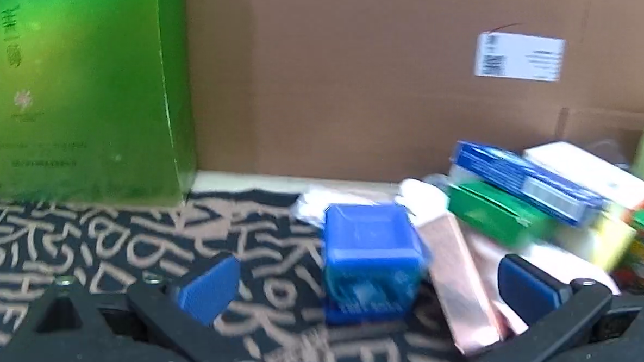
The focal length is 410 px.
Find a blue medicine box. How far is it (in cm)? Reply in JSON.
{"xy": [376, 257], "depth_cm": 21.7}
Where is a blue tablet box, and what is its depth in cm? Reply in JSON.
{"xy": [563, 199], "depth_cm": 23.4}
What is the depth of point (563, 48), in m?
0.330
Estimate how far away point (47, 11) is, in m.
0.214
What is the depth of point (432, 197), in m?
0.297
